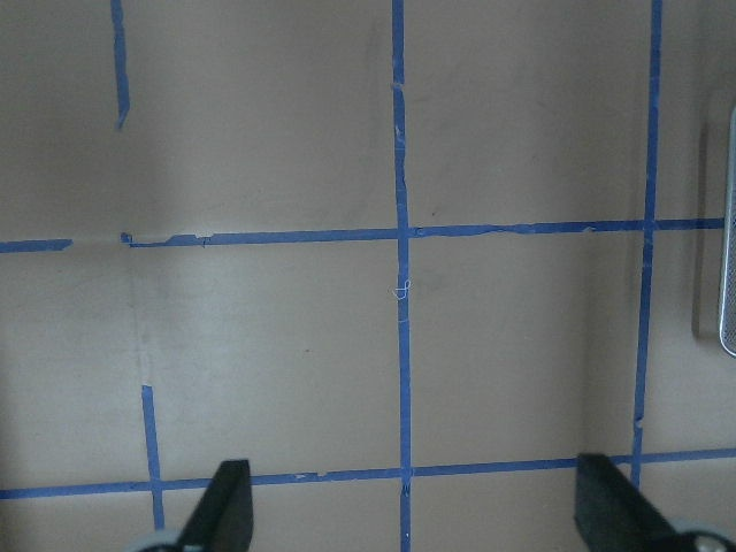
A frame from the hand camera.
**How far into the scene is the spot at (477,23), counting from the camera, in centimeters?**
Around 47.6 centimeters

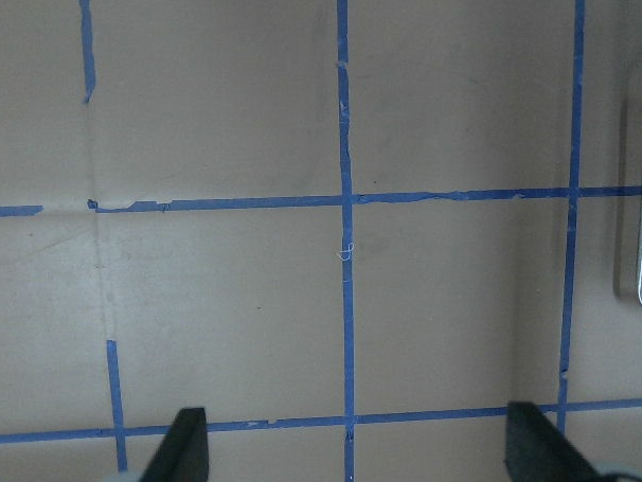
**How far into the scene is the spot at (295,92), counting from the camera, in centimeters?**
Around 48.1 centimeters

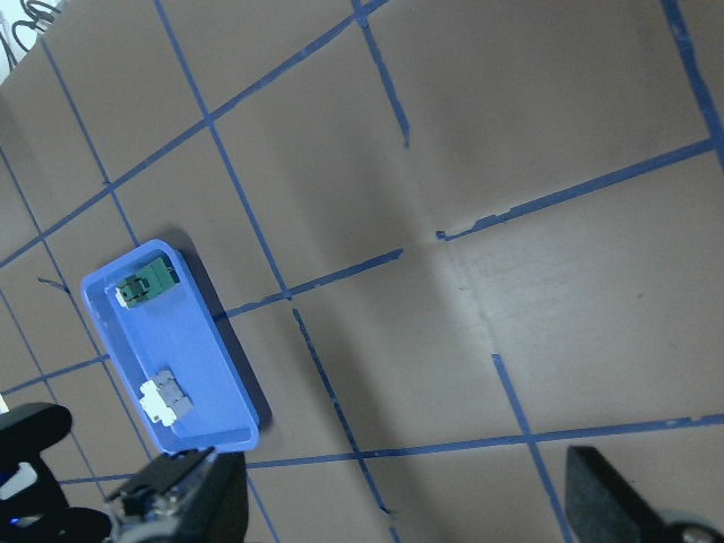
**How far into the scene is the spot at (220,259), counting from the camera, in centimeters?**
Around 72.2 centimeters

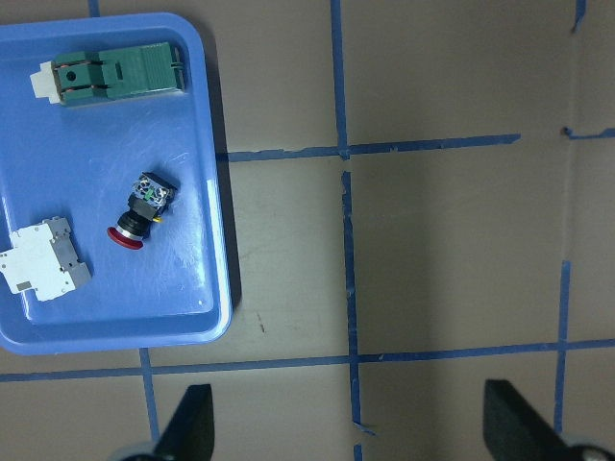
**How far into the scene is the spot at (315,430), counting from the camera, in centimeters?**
Around 53.0 centimeters

